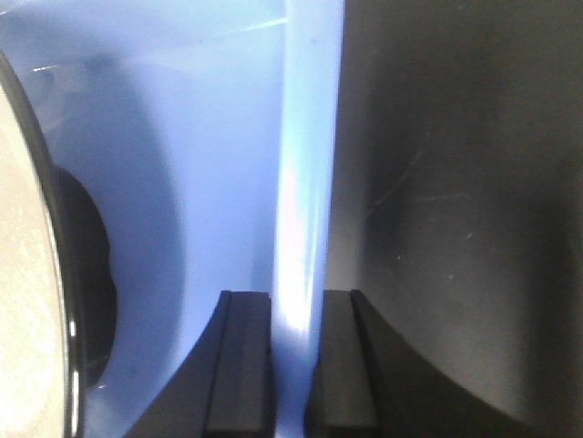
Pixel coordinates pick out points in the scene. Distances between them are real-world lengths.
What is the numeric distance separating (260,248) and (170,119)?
0.064m

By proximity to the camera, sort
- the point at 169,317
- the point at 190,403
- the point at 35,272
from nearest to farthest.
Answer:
the point at 190,403 → the point at 35,272 → the point at 169,317

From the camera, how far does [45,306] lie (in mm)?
155

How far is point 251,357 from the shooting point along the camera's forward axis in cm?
8.2

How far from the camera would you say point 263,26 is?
157 millimetres

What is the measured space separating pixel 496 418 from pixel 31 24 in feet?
0.655

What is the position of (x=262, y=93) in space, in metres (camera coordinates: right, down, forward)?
(-0.010, -0.040, 0.163)

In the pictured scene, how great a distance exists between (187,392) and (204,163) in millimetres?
113

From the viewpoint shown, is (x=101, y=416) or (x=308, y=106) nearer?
(x=308, y=106)

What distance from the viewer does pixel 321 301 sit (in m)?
0.089

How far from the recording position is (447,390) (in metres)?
0.070

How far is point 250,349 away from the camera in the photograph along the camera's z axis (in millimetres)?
84

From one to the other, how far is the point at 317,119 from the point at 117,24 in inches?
4.66

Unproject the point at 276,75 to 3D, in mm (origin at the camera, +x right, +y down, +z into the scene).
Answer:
(-5, -45, 158)

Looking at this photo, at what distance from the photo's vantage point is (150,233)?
18.4 centimetres

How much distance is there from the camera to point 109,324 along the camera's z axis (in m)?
0.183

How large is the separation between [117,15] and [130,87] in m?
0.032

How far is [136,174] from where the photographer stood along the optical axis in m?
0.187

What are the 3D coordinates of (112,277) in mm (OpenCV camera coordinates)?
(-74, 30, 189)

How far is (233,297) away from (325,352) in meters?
0.026

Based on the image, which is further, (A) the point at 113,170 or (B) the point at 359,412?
(A) the point at 113,170

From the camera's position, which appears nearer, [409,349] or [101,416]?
[409,349]

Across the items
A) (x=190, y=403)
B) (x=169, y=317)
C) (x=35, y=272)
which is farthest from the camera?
(x=169, y=317)
